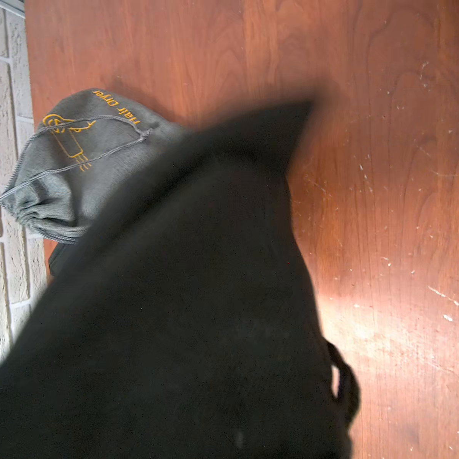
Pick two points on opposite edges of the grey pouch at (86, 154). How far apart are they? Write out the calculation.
Physical size ≈ 19.7 cm
Edge pixels: (23, 225), (135, 101)
Size in pixels = √((135 - 23)² + (225 - 101)²) = 167 px
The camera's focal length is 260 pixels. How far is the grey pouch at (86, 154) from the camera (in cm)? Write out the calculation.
Depth = focal length × physical size / size in pixels = 260 × 19.7 / 167 = 30.7 cm
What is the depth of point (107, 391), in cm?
7.4
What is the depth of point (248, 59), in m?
0.27
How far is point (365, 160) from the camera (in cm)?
21.3
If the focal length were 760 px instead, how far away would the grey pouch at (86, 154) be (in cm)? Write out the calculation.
Depth = focal length × physical size / size in pixels = 760 × 19.7 / 167 = 89.7 cm
